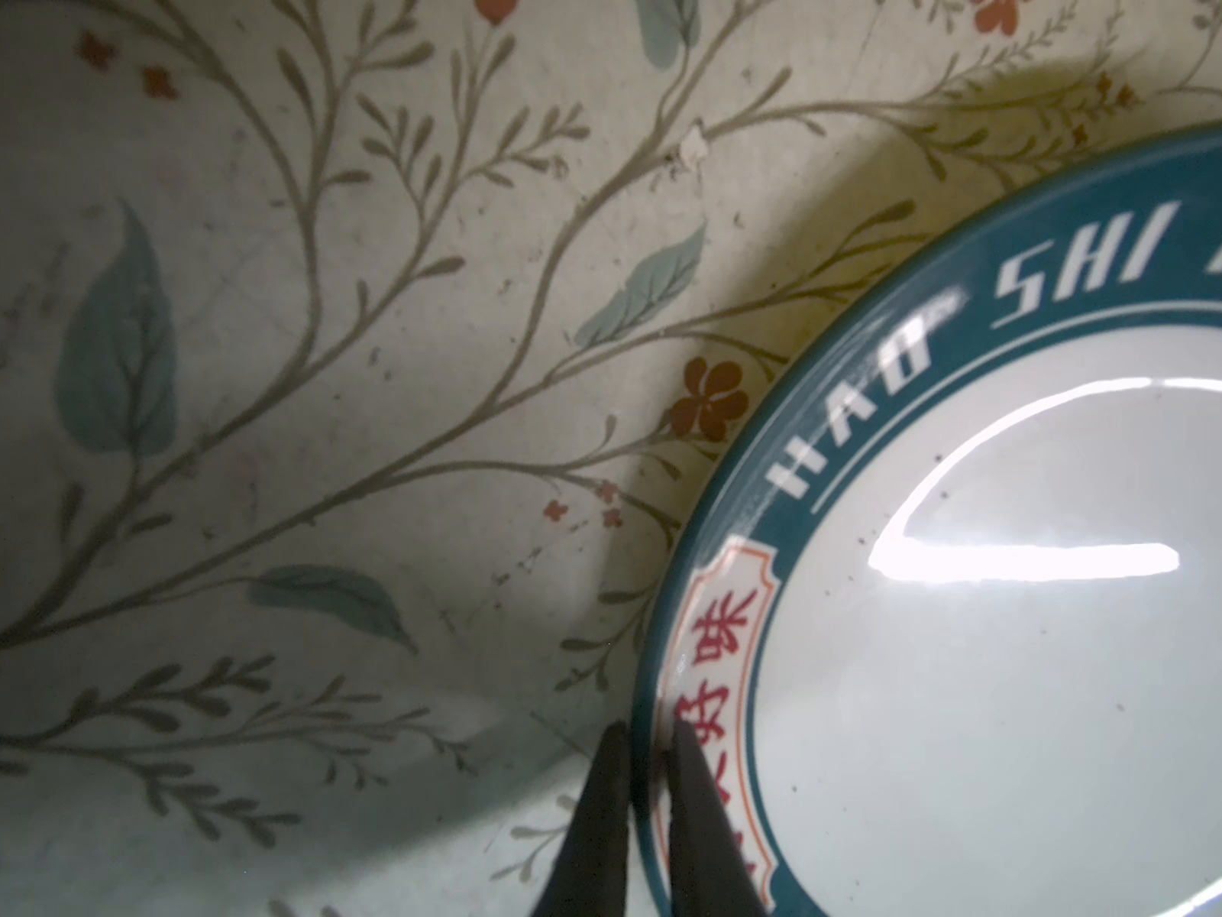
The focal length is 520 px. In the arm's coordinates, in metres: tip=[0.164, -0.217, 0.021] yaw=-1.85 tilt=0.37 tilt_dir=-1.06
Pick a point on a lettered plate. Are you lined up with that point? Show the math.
Lettered plate: at (1014, 644)
Going straight down, the gripper lands at: (625, 713)
Gap right in the picture: about 0.082 m
Gap up in the picture: about 0.010 m
Picture right, in the arm's axes = (cos(yaw), sin(yaw)) = (cos(-1.85), sin(-1.85)) = (-0.276, -0.961)
Picture up, in the arm's axes = (-sin(yaw), cos(yaw)) = (0.961, -0.276)
Move = gap right * picture right + gap up * picture up = 0.082 * (-0.276, -0.961) + 0.010 * (0.961, -0.276) = (-0.013, -0.082) m
Target = tip + move = (0.164, -0.217) + (-0.013, -0.082) = (0.151, -0.299) m
Distance to move = sqrt((-0.013)^2 + (-0.082)^2) = 0.083 m
Lined up (within 0.02 m)? 0.083 >= 0.02, so no
